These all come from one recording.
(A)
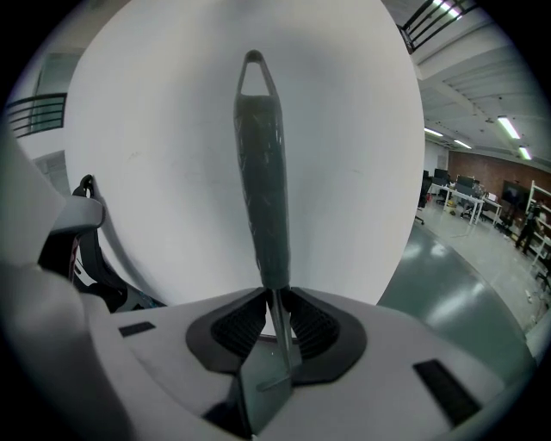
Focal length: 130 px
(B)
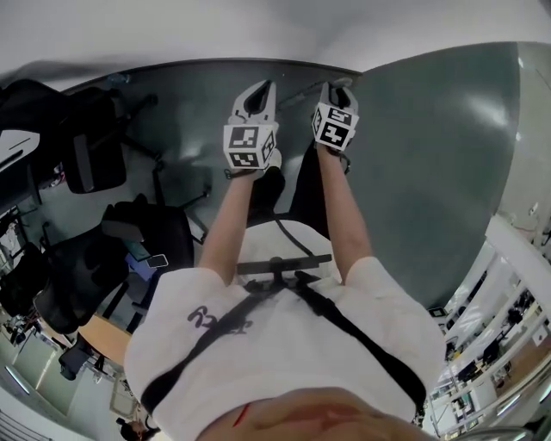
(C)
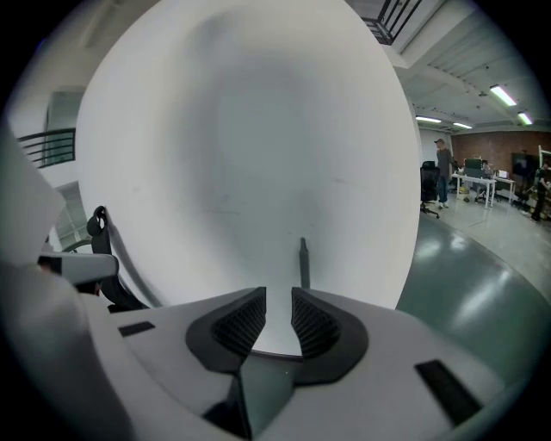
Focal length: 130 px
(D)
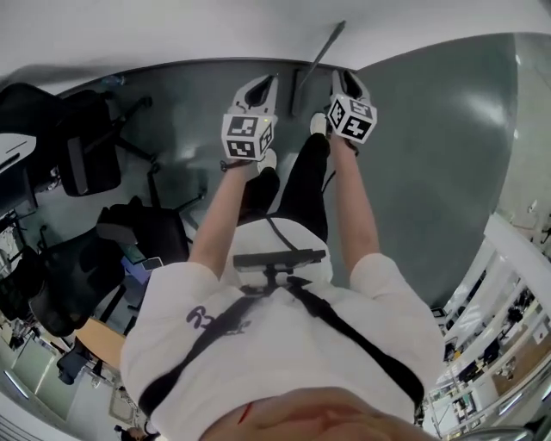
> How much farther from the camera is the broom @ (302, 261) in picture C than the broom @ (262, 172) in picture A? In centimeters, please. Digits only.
21.2
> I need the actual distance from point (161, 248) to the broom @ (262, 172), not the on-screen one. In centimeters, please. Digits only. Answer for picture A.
56.8
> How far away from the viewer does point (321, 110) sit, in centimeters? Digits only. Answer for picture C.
16.9
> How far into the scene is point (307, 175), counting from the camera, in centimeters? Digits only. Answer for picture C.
21.7
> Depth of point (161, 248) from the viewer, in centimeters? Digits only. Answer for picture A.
39.7
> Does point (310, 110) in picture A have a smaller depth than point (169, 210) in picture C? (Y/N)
Y.
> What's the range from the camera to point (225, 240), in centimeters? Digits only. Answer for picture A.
32.8
